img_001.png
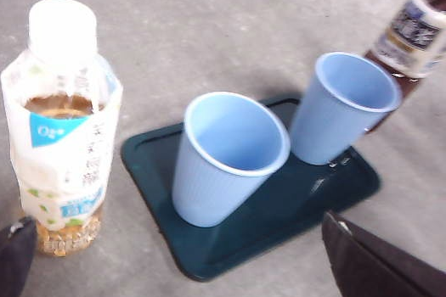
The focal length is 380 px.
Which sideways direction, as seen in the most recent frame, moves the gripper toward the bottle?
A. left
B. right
A
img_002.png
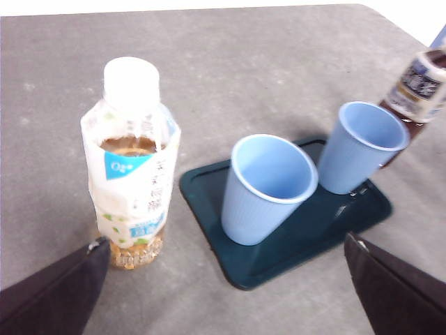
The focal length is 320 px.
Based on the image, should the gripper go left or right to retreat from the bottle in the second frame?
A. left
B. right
B
